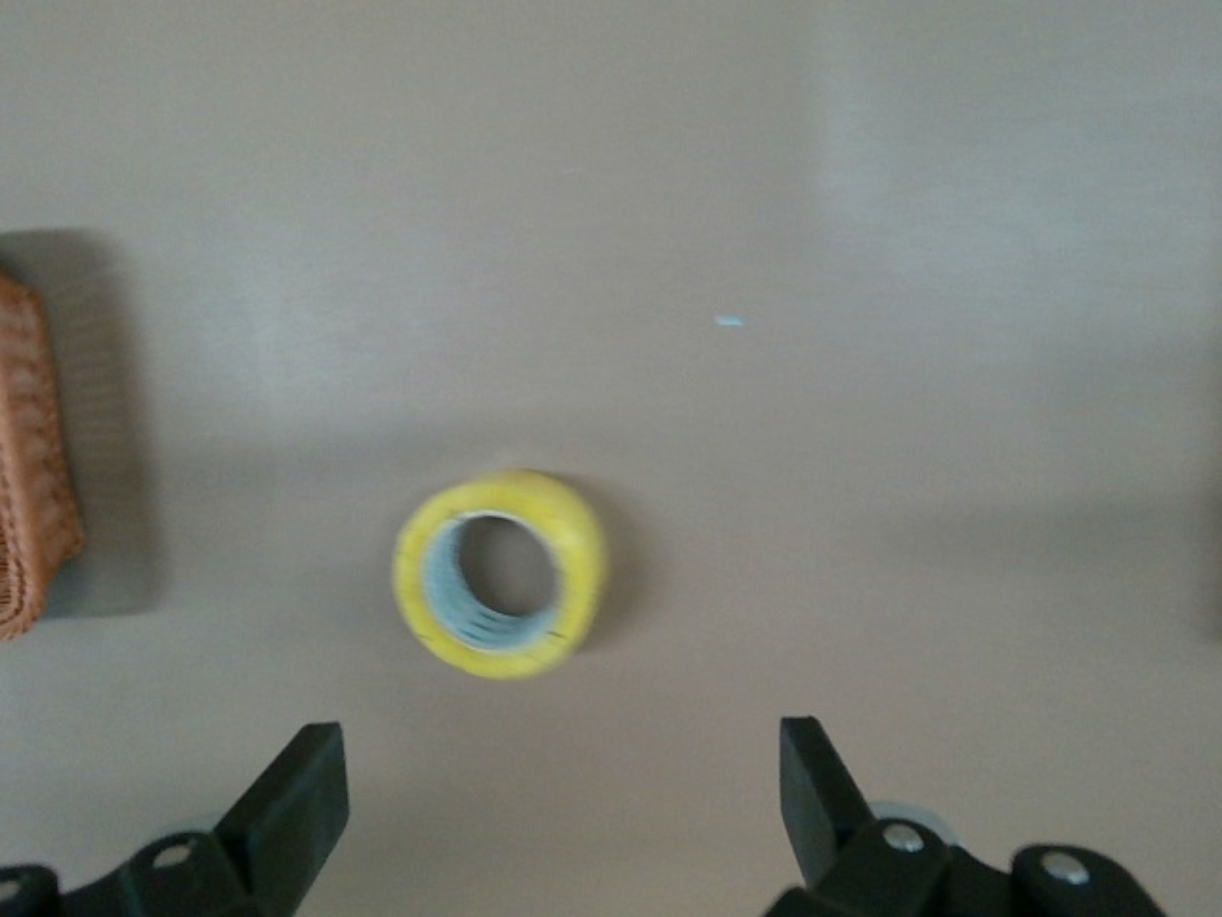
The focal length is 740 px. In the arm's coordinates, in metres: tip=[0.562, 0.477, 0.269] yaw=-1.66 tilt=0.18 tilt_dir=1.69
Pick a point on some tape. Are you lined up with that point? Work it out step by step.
Tape: pixel (489, 644)
Where the gripper would land: (672, 499)
Gap right in the picture ≈ -0.095 m
Gap up in the picture ≈ -0.074 m
Picture right, in the arm's axes = (cos(yaw), sin(yaw)) = (cos(-1.66), sin(-1.66)) = (-0.089, -0.996)
Picture up, in the arm's axes = (-sin(yaw), cos(yaw)) = (0.996, -0.089)
Move = gap right × picture right + gap up × picture up = -0.095 × (-0.089, -0.996) + (-0.074) × (0.996, -0.089) = (-0.065, 0.101) m
Target = tip + move = (0.562, 0.477) + (-0.065, 0.101) = (0.497, 0.578) m
Length of the move = √((-0.065)² + 0.101²) = 0.120 m
Lined up (within 0.02 m)? 0.120 ≥ 0.02, so no
